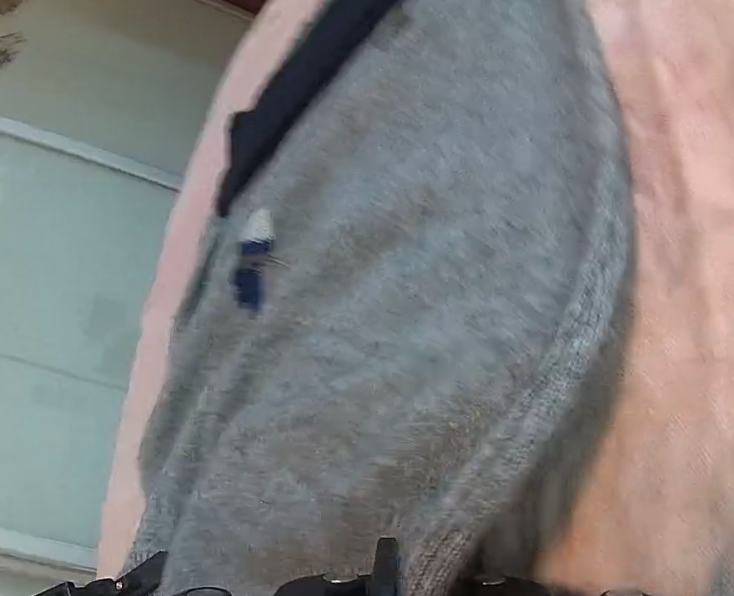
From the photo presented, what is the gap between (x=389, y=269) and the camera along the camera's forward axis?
229 millimetres

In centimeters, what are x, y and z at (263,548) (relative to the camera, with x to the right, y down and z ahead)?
(-3.9, 9.1, 21.4)

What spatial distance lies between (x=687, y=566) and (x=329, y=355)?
0.167m

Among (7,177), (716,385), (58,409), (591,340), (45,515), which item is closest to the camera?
(716,385)

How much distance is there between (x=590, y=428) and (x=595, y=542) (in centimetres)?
2.5

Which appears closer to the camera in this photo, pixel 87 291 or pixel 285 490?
pixel 285 490

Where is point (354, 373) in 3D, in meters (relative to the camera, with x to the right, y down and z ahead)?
(-0.005, 0.027, 0.220)

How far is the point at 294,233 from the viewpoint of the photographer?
31.8 cm

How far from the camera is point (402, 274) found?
220 millimetres

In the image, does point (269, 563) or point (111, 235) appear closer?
point (269, 563)

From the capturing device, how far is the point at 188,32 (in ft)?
4.949

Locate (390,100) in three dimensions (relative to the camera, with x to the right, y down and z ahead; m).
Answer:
(0.010, -0.097, 0.293)

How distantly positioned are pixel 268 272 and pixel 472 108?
0.147 metres

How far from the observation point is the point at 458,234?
0.655ft

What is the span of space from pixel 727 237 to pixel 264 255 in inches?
10.22

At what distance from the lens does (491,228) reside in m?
0.186

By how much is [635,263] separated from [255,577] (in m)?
0.170

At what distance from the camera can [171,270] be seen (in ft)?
2.361

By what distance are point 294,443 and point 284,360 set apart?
0.171 ft

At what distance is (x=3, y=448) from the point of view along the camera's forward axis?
0.840 m

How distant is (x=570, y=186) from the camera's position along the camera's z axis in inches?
6.35

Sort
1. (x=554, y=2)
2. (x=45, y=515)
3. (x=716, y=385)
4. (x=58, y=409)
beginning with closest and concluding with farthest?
(x=716, y=385), (x=554, y=2), (x=45, y=515), (x=58, y=409)
